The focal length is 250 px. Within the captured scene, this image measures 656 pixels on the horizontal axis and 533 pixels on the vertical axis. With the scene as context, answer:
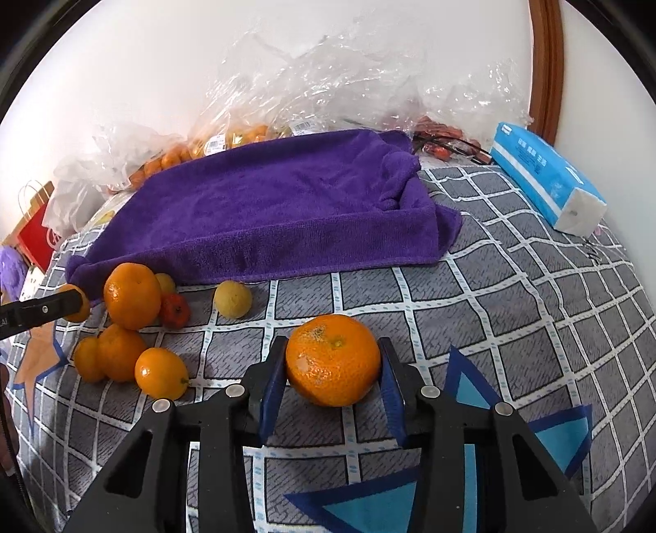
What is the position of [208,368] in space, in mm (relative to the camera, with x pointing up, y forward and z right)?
(-52, 128, -72)

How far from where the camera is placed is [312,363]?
0.093m

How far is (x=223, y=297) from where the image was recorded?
5.67 inches

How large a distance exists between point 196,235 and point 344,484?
227mm

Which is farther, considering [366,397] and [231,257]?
[231,257]

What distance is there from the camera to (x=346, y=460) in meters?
0.090

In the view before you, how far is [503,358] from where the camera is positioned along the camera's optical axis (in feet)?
0.365

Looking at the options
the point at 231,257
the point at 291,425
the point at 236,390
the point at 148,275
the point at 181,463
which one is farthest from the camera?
the point at 231,257

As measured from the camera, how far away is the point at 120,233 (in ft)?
0.694

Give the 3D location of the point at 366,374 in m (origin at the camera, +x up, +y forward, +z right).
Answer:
(-0.037, 0.092, 0.013)

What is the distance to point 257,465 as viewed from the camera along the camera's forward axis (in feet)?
0.291

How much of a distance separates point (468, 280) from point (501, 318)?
3.7cm

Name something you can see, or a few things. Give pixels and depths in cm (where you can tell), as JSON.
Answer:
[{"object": "yellow fruit", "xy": [233, 298], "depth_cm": 14.4}, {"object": "tray", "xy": [278, 204], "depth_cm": 22.9}, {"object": "small red fruit", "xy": [174, 310], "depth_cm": 14.3}, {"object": "round mandarin", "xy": [333, 360], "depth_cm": 9.2}, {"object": "blue tissue pack", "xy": [545, 176]}, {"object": "red paper bag", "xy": [35, 233]}]

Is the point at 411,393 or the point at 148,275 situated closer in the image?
the point at 411,393

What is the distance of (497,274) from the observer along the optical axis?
0.145 meters

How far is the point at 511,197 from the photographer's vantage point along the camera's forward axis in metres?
0.203

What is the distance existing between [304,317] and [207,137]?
0.410 metres

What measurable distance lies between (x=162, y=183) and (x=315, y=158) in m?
0.218
